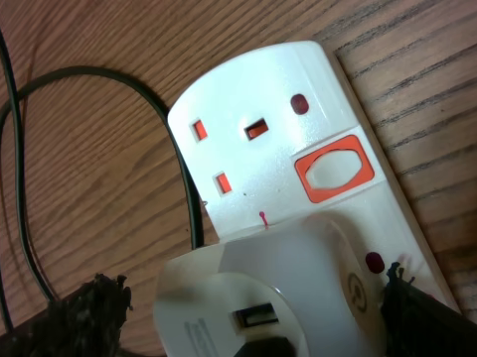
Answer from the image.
In the direction the gripper is pointing, how far off is the white adapter located at (x=271, y=130)? Round it.

About 3 cm

In the gripper frame, what is the left/right and up/down move toward the white adapter located at (x=271, y=130)? Round it.

Right: 1 cm, up: 4 cm

